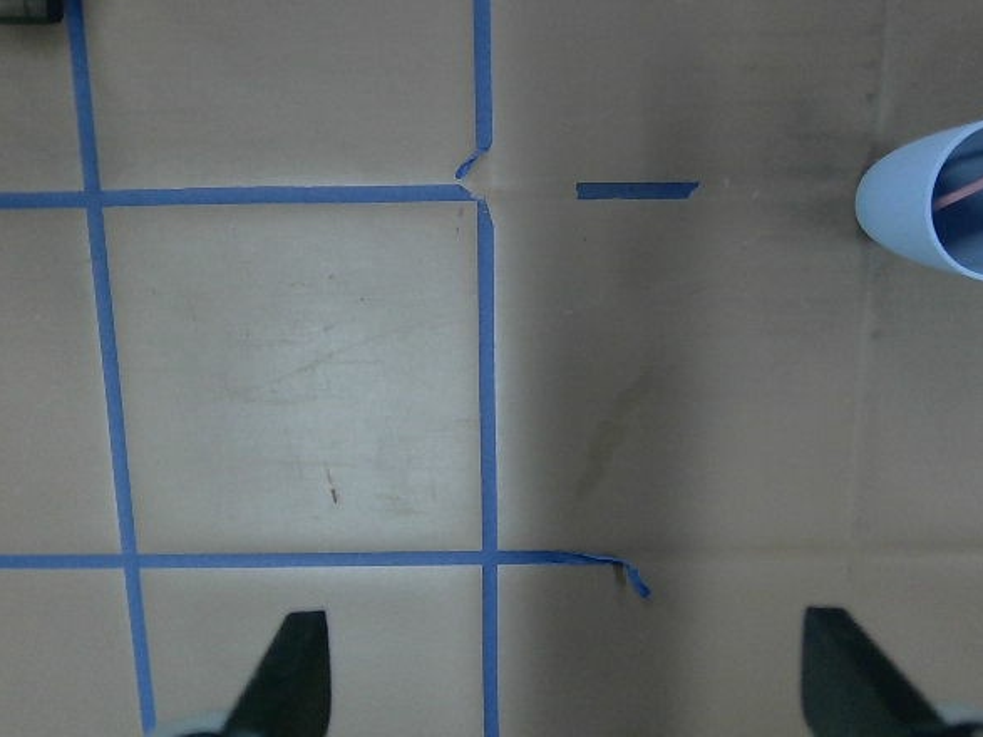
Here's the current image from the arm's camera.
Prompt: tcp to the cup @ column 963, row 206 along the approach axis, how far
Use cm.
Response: Around 30.2 centimetres forward.

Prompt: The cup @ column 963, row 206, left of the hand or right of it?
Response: I'd say right.

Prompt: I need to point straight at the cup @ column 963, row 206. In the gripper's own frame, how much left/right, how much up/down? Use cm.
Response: It's 25.2 centimetres right and 10.3 centimetres up in the gripper's frame.

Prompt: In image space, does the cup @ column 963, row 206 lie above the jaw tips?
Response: Yes.

